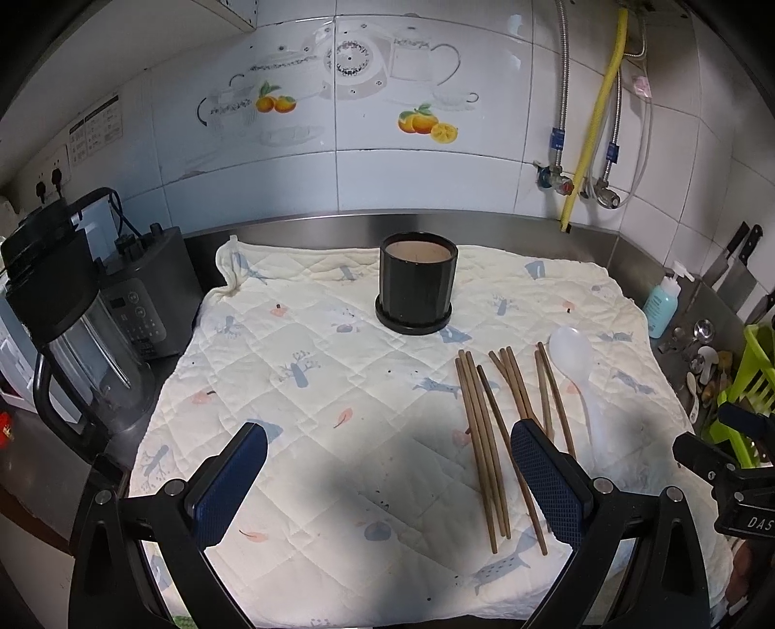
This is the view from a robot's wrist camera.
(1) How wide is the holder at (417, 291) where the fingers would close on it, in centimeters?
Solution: About 9.7 centimeters.
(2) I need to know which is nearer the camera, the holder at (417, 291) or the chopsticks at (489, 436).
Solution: The chopsticks.
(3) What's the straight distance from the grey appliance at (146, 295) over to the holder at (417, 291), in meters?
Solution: About 0.365 meters.
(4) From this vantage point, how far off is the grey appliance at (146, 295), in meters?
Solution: About 0.297 meters.
